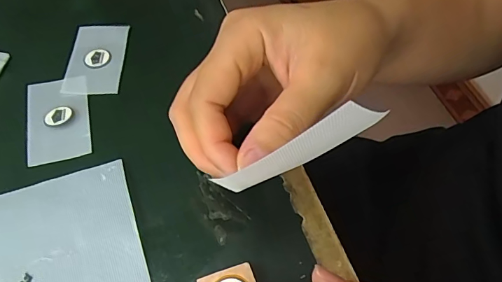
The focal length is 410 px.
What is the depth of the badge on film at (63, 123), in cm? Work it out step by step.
Edges: (58, 80), (58, 162)
Real size ≈ 5.5 cm
Size in the image = 162 − 80 = 82 px
Distance from the camera = focal length × real size / size in the image = 410 × 5.5 / 82 = 27.5 cm
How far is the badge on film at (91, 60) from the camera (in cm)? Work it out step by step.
Edges: (95, 25), (95, 94)
Real size ≈ 5.2 cm
Size in the image = 94 − 25 = 69 px
Distance from the camera = focal length × real size / size in the image = 410 × 5.2 / 69 = 30.9 cm
